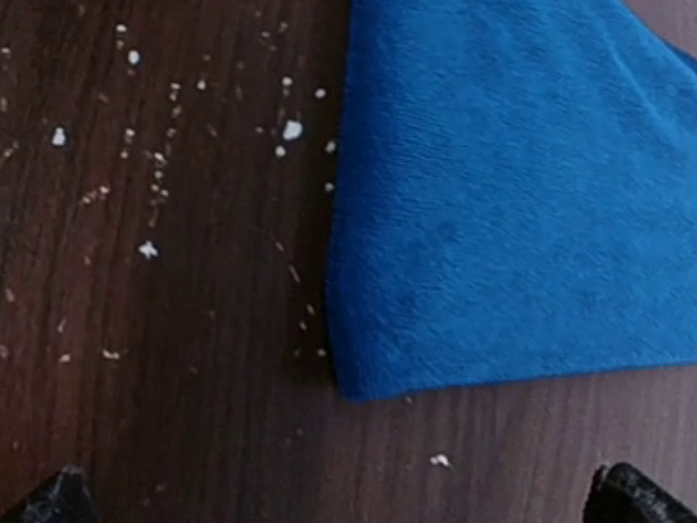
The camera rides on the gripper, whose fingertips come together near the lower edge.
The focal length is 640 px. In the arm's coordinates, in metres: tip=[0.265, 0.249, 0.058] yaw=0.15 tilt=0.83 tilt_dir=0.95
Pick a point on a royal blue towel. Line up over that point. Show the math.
Royal blue towel: pixel (558, 202)
Going straight down, the gripper lands at: (212, 446)
Error right in the image ≈ 0.110 m
Error up in the image ≈ 0.057 m
Image right, in the arm's axes = (cos(yaw), sin(yaw)) = (cos(0.15), sin(0.15)) = (0.989, 0.149)
Image up, in the arm's axes = (-sin(yaw), cos(yaw)) = (-0.149, 0.989)
Move = error right * image right + error up * image up = 0.110 * (0.989, 0.149) + 0.057 * (-0.149, 0.989) = (0.100, 0.073) m
New position = tip + move = (0.265, 0.249) + (0.100, 0.073) = (0.365, 0.322) m
Length of the move = sqrt(0.100^2 + 0.073^2) = 0.124 m
Lined up before the move (within 0.02 m)? 0.124 >= 0.02, so no
